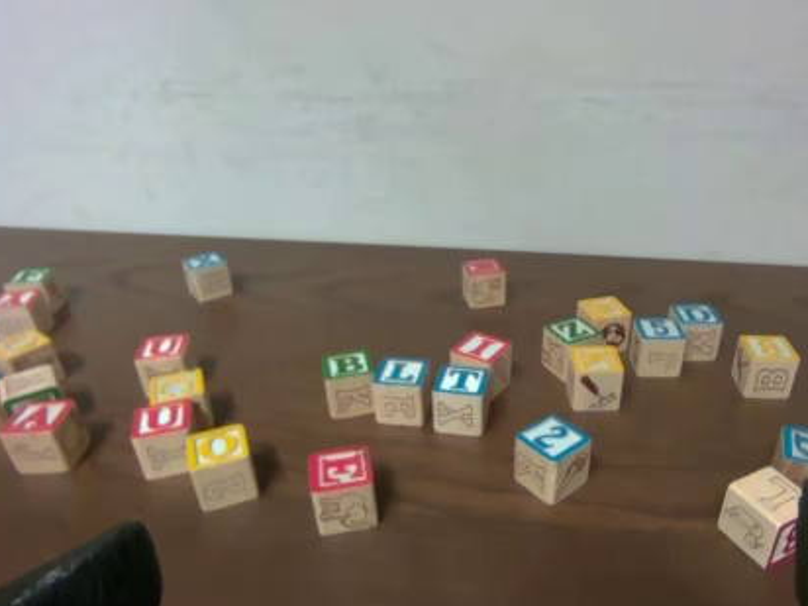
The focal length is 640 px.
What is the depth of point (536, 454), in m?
0.33
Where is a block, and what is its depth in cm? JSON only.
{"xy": [554, 444], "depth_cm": 32.8}
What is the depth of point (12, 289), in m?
0.50
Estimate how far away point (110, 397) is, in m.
0.42
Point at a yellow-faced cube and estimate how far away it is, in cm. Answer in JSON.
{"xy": [763, 365], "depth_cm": 40.3}
